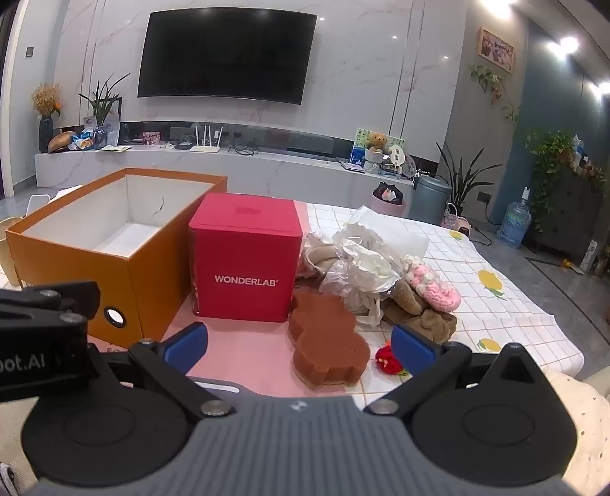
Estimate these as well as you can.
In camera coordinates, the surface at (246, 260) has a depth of 0.3 m.
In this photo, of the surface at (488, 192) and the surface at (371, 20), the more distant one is the surface at (488, 192).
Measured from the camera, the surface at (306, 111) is 1.8 m away.
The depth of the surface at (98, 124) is 1.5 m.
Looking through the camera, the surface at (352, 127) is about 1.9 m away.
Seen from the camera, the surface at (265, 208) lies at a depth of 0.3 m.
